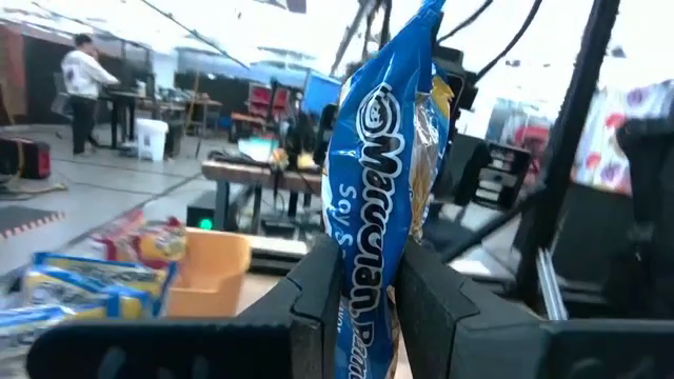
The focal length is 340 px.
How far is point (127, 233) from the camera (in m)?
0.460
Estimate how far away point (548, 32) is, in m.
4.092
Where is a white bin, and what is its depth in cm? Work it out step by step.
Location: (153, 127)
Opposite edges: (137, 140), (164, 140)
Size in pixels = 164 - 137 = 27 px
Real size ≈ 40.8 cm
Depth = focal length * real size / size in pixels = 340 * 40.8 / 27 = 513.8 cm
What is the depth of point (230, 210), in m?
1.769
